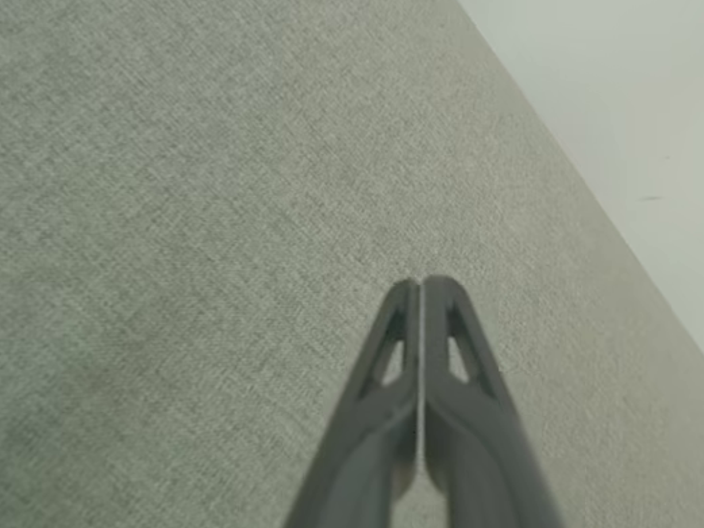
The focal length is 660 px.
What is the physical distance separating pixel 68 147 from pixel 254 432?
93 millimetres

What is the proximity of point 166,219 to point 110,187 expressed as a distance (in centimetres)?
1.8

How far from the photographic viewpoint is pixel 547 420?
12.06 inches

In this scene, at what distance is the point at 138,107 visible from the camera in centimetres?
20.8

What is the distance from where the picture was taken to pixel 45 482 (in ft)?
0.483

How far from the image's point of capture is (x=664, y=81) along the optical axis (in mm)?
579

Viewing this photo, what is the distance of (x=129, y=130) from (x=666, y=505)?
35.8cm

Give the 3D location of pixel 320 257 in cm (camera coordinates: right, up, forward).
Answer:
(-1.1, 0.2, 23.8)

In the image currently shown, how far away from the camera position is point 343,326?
231 mm

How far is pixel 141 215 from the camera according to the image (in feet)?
0.625

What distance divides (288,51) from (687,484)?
363mm

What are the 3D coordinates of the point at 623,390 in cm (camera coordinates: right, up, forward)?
(16.9, -7.9, 39.0)

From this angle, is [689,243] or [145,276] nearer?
[145,276]

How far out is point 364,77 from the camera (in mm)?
320

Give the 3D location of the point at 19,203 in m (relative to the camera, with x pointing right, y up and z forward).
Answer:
(-0.081, 0.015, 0.168)

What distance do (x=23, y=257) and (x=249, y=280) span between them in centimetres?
6.5

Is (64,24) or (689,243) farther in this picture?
(689,243)

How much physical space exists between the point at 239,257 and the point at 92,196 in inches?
1.86

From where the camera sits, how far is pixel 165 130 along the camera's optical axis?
211 mm

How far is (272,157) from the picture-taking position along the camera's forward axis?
244 mm

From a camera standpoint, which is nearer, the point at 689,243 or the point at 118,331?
the point at 118,331
